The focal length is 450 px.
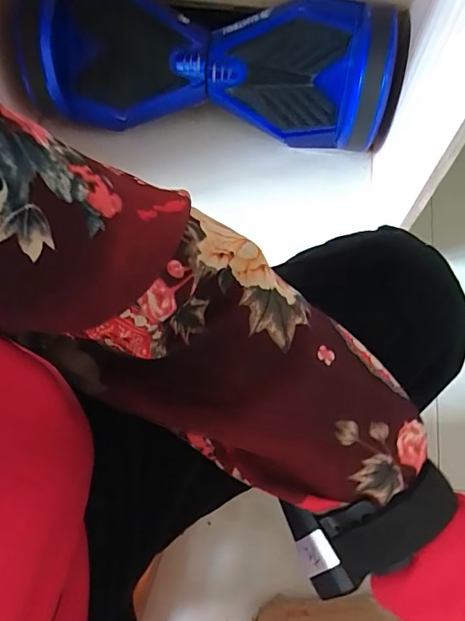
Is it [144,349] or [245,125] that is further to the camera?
[245,125]

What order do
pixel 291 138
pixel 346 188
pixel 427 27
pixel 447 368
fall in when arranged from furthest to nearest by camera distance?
1. pixel 346 188
2. pixel 291 138
3. pixel 427 27
4. pixel 447 368

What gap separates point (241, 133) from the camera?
840mm

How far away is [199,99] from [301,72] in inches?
6.96

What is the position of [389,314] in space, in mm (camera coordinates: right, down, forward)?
(105, 3, 303)

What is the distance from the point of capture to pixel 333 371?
225mm

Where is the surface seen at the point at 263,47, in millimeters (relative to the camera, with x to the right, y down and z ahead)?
(48, -409, 731)

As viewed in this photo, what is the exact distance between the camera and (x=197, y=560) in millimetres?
593

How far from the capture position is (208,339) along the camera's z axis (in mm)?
225

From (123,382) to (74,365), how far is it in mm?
35

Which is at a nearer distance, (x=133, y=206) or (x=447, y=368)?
(x=133, y=206)

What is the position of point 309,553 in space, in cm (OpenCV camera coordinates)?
(4.5, 14.1, 25.6)

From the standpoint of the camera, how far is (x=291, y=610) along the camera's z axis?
52.1 cm

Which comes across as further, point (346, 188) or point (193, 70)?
point (346, 188)

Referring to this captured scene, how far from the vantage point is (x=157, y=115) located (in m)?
0.864

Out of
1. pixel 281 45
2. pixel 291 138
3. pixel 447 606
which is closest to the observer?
pixel 447 606

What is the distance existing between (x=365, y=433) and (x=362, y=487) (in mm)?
25

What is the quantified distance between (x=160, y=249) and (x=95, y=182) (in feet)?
0.126

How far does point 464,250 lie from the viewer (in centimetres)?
76.0

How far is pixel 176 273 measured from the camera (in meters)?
0.215

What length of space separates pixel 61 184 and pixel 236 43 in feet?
2.252

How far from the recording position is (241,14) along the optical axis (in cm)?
79.2

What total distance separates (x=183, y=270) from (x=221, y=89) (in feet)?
2.166
